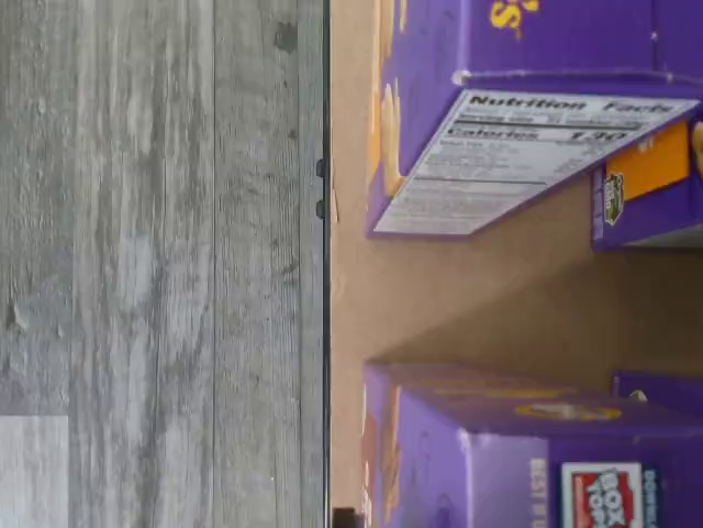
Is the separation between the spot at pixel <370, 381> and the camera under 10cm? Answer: no
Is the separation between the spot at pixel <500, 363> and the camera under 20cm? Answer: no
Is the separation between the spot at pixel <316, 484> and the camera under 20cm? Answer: no
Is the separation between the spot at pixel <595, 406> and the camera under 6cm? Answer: no
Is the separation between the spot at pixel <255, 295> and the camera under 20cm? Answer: no
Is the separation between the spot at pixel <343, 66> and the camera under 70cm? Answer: yes
